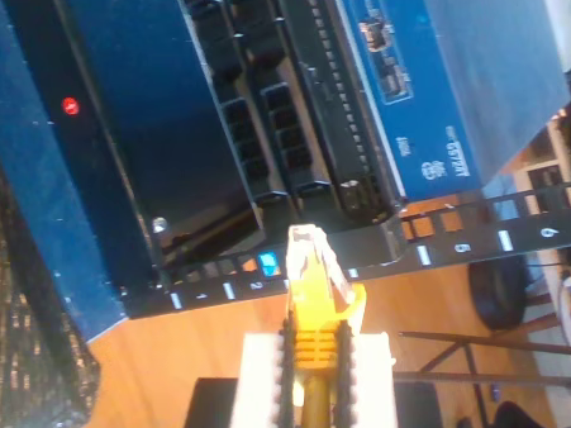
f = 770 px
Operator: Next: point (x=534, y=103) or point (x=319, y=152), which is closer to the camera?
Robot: point (x=319, y=152)
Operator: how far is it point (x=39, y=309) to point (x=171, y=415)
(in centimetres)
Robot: approx. 114.8 centimetres
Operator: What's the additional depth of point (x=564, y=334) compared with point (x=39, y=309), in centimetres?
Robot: approx. 225.9 centimetres
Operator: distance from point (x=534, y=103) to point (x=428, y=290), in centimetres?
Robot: approx. 208.1 centimetres
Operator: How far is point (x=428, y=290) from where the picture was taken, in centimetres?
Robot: approx. 251.4 centimetres
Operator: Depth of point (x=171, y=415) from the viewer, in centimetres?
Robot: approx. 152.2 centimetres
